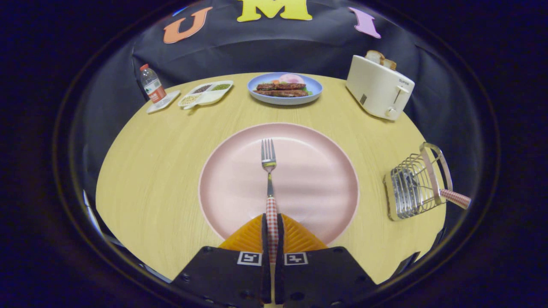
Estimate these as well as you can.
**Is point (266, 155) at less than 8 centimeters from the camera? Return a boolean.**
false

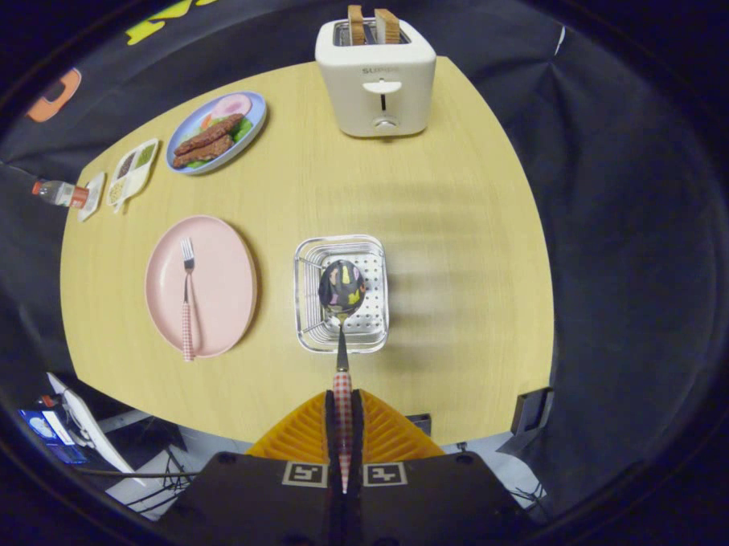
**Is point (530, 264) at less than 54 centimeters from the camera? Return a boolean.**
true

